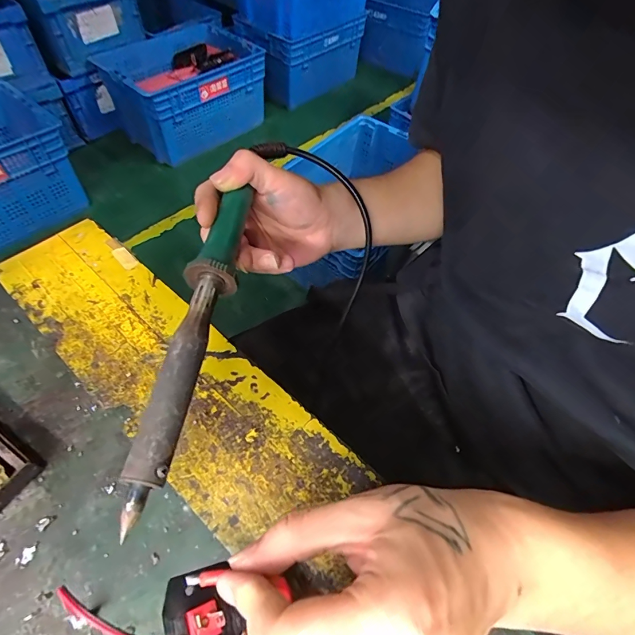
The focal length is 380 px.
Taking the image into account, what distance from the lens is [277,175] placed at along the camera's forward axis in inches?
11.12

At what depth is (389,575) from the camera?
139 mm

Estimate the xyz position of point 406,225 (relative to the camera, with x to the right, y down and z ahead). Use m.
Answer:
(0.090, -0.094, 0.388)

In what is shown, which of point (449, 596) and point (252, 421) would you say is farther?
point (252, 421)

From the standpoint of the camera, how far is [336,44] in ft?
5.923

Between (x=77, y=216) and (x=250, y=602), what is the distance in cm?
157.4

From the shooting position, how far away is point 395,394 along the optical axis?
1.309ft

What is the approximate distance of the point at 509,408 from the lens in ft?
0.996

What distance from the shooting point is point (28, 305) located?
0.989 ft

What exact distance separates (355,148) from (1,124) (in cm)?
118.8

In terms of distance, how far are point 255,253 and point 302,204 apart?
0.057 m

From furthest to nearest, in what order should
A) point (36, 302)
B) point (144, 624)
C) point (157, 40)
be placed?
point (157, 40) → point (36, 302) → point (144, 624)

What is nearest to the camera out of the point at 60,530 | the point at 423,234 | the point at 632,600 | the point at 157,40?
the point at 632,600

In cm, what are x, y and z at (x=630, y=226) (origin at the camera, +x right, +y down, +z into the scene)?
(14.4, -4.2, 17.5)

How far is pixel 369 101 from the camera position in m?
1.997

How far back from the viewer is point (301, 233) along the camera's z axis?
1.053 ft

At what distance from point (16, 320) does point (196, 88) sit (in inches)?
56.45

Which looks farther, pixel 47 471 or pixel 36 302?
pixel 36 302

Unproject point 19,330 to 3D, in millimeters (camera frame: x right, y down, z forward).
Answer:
(-225, 10, 288)

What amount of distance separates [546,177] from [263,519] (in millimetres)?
265

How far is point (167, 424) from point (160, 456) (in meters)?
0.015

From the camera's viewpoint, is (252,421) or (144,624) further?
(252,421)

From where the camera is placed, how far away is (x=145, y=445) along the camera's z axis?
0.589 ft
